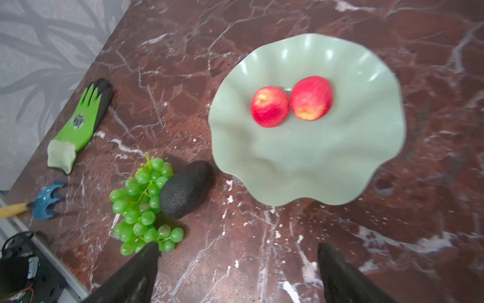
Operator: Relative to the fruit bowl at (318,159), is the gripper positioned on the left or the right in this image?
Robot: Left.
Operator: Compared with the avocado, is the red fruit at (311,95) further right or left in the photo?
Robot: Right.
Operator: Within the camera frame, is the avocado situated up or down from the red fruit at (311,95)?
Robot: Down.
Operator: Take the fruit bowl at (318,159) as the reference point: in the frame, is the red fruit at (311,95) up or down from it?
Robot: Up.
